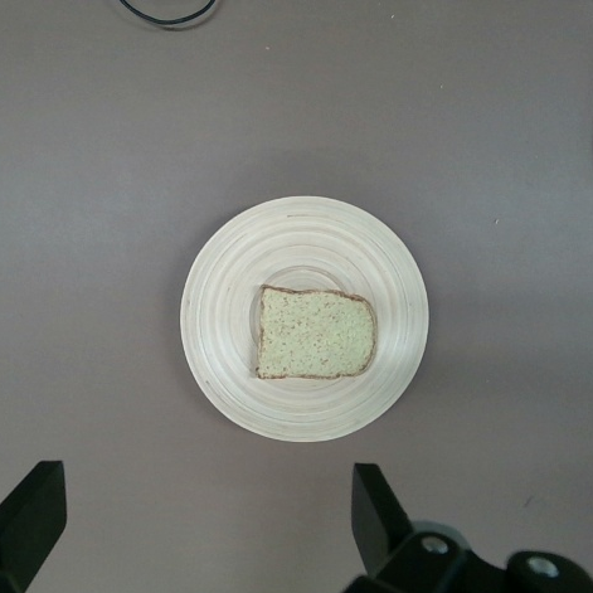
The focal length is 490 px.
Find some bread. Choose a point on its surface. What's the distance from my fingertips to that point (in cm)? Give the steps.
Where the fingertips would meet: pixel (208, 492), depth ≈ 16.4 cm
Bread: pixel (317, 333), depth ≈ 60.7 cm
Ahead = object depth − fingertip depth = 60.7 − 16.4 = 44.3 cm
Right of the fingertips ≈ 10.8 cm
Down from the fingertips ≈ -3.1 cm
Distance = √(ahead² + right² + down²) = √(44.3² + 10.8² + (-3.1)²) = 45.7 cm
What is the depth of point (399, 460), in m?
0.651
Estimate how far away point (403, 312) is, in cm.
60.5
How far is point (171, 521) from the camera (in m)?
0.662
